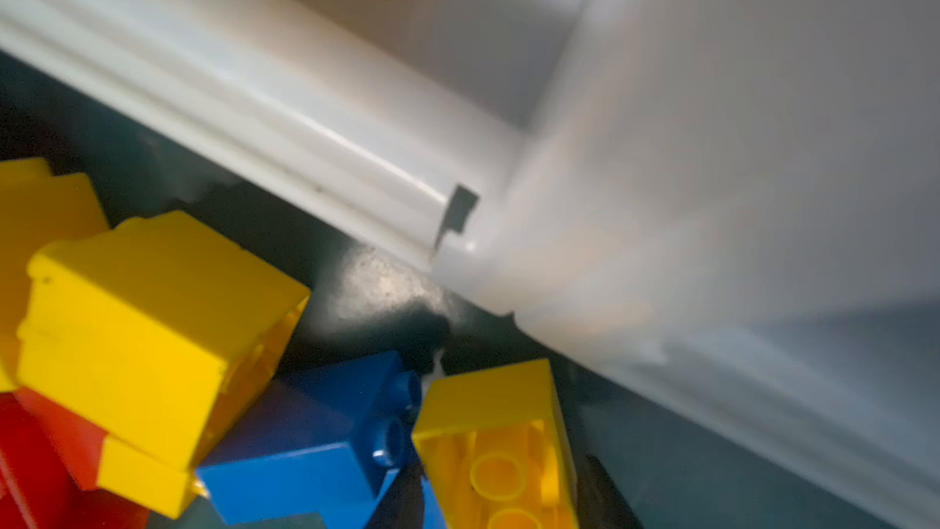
The blue lego at 310,452 stays put; if you carried the yellow brick at 160,321 there, would you move it right or left across the image?
Answer: Right.
With respect to the yellow brick at 160,321, is the yellow lego at 491,442 on the right or the left as seen in the photo?
Answer: Right.
